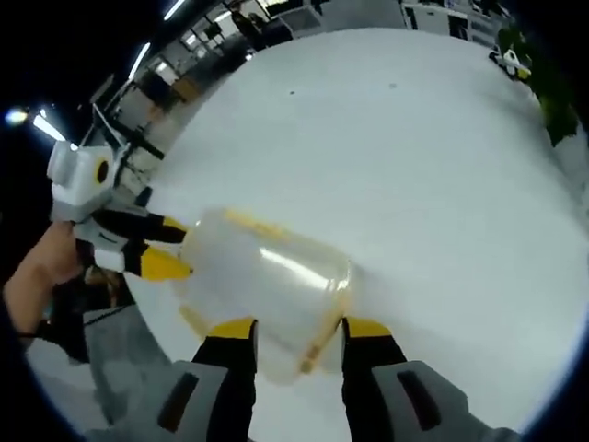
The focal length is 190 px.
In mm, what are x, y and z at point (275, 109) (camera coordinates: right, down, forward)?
(-45, -244, 350)

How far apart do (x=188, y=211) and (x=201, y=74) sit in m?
5.044

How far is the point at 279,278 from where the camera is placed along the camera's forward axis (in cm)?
20.5

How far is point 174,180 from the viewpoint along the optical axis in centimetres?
42.5

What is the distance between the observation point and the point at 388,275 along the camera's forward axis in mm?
165

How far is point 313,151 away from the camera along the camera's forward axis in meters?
0.259

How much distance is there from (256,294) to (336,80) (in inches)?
16.46

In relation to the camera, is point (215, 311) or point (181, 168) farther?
point (181, 168)

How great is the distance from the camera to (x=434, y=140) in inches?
7.45

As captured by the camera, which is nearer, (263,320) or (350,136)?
(263,320)

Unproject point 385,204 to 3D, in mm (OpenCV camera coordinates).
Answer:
(93, -23, 191)

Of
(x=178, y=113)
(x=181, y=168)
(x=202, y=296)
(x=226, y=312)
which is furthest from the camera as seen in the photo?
(x=178, y=113)

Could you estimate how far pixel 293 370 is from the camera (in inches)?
6.38

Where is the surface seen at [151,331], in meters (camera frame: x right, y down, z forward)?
(-0.302, 0.218, 0.273)

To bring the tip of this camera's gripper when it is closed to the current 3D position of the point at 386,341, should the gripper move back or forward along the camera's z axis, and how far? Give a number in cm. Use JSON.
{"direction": "back", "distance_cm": 5.5}

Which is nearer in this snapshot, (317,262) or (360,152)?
(317,262)

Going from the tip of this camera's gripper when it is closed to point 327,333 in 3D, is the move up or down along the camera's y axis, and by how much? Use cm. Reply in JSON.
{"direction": "down", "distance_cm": 4.7}

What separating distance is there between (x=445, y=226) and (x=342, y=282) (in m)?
0.121

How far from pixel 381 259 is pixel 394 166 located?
0.111 metres

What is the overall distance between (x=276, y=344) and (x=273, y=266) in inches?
3.47

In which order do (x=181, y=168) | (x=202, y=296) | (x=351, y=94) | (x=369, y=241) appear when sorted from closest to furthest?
1. (x=369, y=241)
2. (x=202, y=296)
3. (x=351, y=94)
4. (x=181, y=168)

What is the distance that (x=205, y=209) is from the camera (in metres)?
0.310

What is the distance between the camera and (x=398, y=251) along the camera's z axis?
16.9 centimetres

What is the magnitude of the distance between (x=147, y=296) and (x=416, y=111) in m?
0.609

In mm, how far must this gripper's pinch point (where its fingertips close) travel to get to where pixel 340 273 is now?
63

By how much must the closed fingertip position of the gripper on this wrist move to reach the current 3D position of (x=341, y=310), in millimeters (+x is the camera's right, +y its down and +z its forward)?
(31, 24, 41)

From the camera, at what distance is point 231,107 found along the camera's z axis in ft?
1.508
